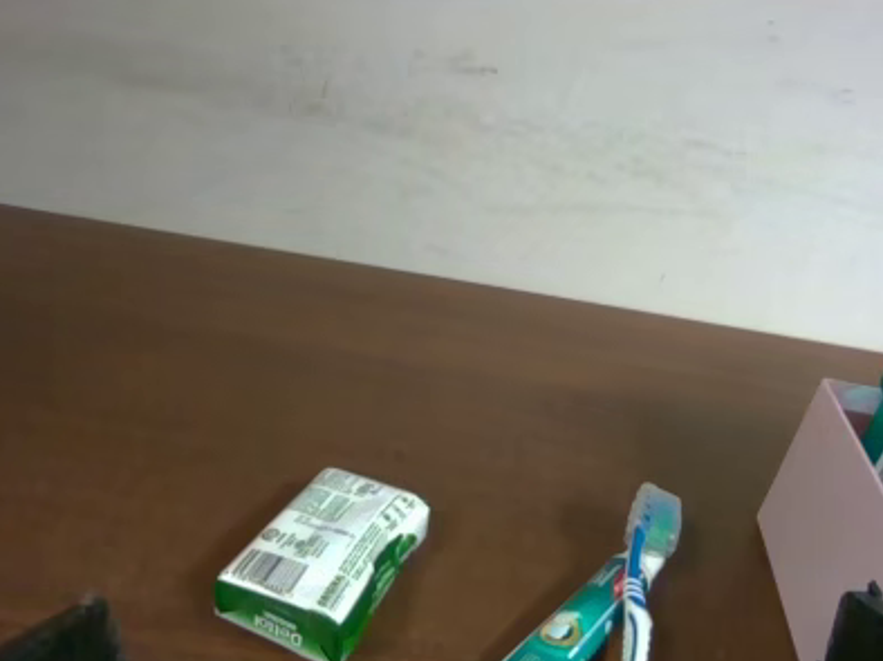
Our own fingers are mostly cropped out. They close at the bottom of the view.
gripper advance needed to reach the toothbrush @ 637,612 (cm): 15.6
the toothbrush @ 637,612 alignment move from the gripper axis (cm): 6.5 right and 14.6 down
